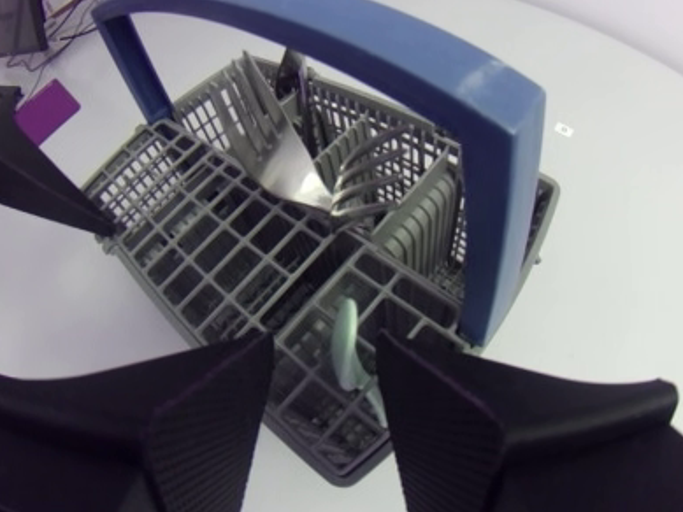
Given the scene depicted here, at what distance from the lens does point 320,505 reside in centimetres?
20.6

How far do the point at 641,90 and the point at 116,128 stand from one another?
656 mm

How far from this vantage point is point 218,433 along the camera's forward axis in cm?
6.3

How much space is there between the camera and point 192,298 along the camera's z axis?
0.157 m

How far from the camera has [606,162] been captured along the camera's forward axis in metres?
0.300

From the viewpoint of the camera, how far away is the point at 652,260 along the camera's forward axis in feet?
0.811

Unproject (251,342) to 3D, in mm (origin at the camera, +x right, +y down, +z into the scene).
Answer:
(-20, 20, 89)

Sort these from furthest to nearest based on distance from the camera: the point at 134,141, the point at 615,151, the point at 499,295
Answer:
1. the point at 615,151
2. the point at 134,141
3. the point at 499,295

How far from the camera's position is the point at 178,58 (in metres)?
0.507

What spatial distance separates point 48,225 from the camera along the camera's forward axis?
0.368m

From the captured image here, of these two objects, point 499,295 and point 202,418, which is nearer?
point 202,418

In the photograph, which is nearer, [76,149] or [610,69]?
[610,69]

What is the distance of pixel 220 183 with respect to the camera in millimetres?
185

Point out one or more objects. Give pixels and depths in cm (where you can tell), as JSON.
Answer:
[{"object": "grey cutlery basket", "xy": [179, 265], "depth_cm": 16.3}, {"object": "pale green handle", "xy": [350, 348]}]

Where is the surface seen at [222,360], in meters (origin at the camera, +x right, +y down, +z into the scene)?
(-0.023, 0.020, 0.073)

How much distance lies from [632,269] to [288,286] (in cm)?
26.2

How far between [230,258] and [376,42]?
117mm

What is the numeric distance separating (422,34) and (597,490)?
0.080 metres
